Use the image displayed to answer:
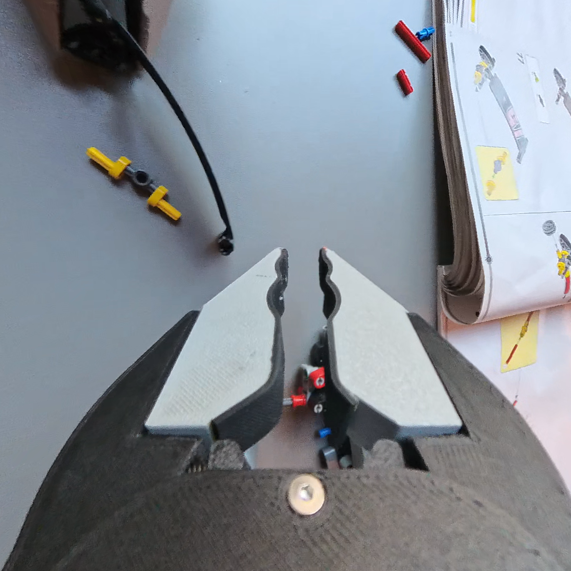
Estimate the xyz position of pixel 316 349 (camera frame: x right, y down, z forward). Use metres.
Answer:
(0.020, 0.040, 0.196)

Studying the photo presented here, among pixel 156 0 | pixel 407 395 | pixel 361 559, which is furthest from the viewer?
pixel 156 0

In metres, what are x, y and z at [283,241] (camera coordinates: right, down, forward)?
(0.000, -0.027, 0.189)

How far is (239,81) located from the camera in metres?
0.171

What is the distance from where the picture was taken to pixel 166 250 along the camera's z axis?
0.551 ft

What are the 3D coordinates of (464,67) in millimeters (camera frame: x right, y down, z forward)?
(123, -150, 203)

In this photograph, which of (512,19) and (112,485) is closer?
(112,485)

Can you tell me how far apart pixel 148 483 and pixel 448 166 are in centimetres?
23.9

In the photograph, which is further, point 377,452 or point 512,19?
point 512,19

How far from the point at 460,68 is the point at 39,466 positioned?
338mm

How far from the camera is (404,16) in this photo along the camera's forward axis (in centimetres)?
19.9

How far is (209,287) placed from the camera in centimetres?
17.7

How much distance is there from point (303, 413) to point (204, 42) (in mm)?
222

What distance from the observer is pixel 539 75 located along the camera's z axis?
0.231m

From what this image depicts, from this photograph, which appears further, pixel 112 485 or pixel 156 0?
pixel 156 0

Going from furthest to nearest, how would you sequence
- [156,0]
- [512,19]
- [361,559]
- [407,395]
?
[512,19] > [156,0] > [407,395] > [361,559]

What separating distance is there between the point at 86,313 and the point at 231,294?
98 mm

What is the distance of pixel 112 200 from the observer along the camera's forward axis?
15.7 centimetres

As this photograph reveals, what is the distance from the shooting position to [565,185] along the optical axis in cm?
22.4

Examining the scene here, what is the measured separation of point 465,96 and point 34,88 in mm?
245

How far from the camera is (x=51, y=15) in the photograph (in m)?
0.122

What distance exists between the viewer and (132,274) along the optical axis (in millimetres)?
164

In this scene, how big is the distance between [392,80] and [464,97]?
0.051m
